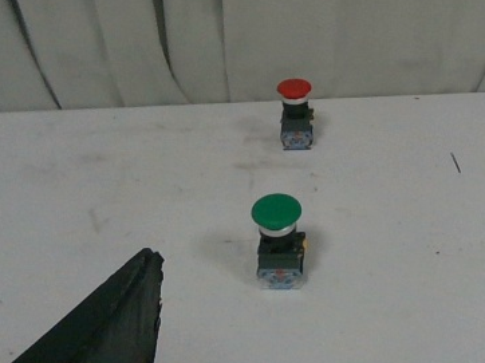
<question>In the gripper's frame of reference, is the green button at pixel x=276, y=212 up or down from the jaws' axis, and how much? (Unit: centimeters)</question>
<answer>down by 18.4</answer>
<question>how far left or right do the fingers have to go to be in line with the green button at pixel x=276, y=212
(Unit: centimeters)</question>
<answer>left by 3.7</answer>
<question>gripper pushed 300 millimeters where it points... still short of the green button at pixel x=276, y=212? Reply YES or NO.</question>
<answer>NO</answer>
